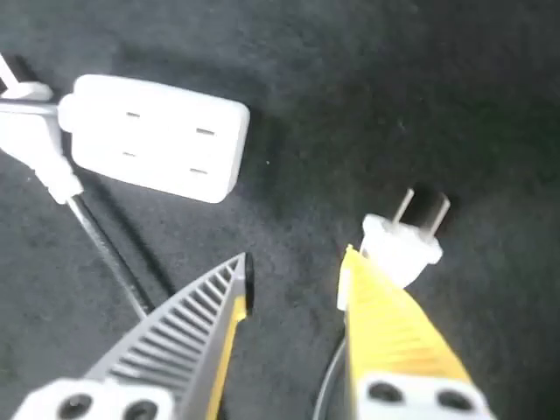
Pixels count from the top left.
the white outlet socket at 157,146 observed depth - 11.8 cm.
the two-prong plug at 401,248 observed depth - 12.3 cm.
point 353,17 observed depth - 11.8 cm.
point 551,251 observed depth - 12.8 cm.
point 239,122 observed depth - 11.5 cm.
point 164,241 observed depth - 14.8 cm.
